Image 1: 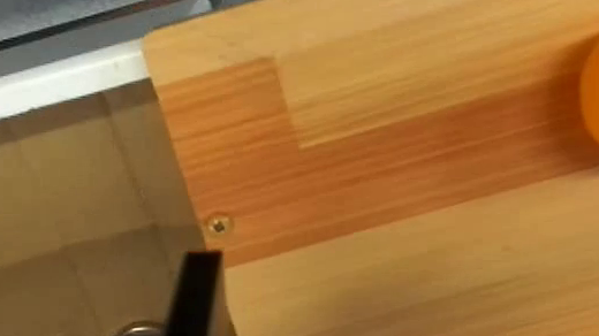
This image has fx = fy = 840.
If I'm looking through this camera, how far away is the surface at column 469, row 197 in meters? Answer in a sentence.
Relative to the camera, the surface at column 469, row 197 sits at a depth of 0.271 m.
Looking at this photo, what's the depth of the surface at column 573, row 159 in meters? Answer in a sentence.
In this image, the depth of the surface at column 573, row 159 is roughly 0.269 m.
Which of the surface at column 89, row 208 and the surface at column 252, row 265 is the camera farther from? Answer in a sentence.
Measured from the camera, the farther of the surface at column 89, row 208 and the surface at column 252, row 265 is the surface at column 89, row 208.
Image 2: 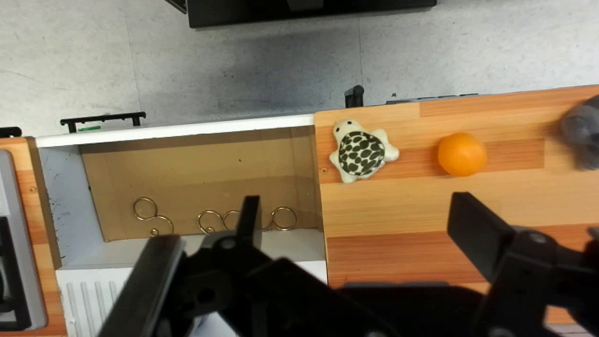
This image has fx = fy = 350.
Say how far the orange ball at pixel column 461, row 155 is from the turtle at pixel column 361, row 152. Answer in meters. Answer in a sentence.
The estimated distance from the turtle at pixel column 361, row 152 to the orange ball at pixel column 461, row 155 is 0.093 m.
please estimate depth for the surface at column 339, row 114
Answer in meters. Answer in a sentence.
From the viewpoint of this photo, the surface at column 339, row 114 is 0.365 m away.
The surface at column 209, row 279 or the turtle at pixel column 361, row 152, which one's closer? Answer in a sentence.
From the camera's viewpoint, the closer of the turtle at pixel column 361, row 152 and the surface at column 209, row 279 is the surface at column 209, row 279.
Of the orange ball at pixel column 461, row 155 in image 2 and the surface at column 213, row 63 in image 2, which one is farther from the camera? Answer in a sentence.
Between the surface at column 213, row 63 in image 2 and the orange ball at pixel column 461, row 155 in image 2, the greater distance from the camera belongs to the surface at column 213, row 63 in image 2.
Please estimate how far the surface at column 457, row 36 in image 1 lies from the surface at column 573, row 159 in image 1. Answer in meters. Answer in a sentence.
In the real scene, the surface at column 457, row 36 in image 1 and the surface at column 573, row 159 in image 1 are separated by 0.056 m, point to point.
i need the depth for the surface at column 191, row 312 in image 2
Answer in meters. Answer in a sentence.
From the lens, the surface at column 191, row 312 in image 2 is about 0.111 m away.
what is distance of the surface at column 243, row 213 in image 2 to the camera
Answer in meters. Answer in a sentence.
Seen from the camera, the surface at column 243, row 213 in image 2 lies at a depth of 0.137 m.
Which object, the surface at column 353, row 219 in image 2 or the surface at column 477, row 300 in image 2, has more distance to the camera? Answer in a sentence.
Of the surface at column 353, row 219 in image 2 and the surface at column 477, row 300 in image 2, the one sitting further away is the surface at column 353, row 219 in image 2.
